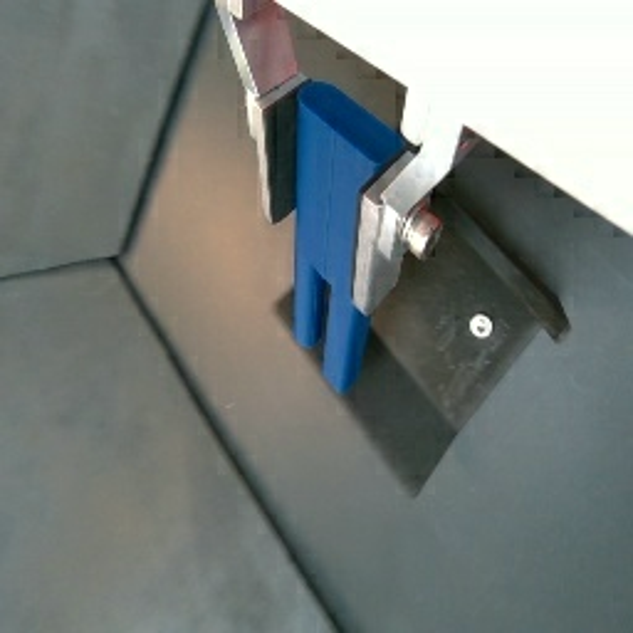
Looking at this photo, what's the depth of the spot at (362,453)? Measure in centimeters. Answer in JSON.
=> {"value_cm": 26.7}
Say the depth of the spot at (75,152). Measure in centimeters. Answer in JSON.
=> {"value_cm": 32.6}
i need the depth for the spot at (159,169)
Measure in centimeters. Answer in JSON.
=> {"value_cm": 34.1}
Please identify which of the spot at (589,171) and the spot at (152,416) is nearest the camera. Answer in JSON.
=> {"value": "spot at (589,171)"}
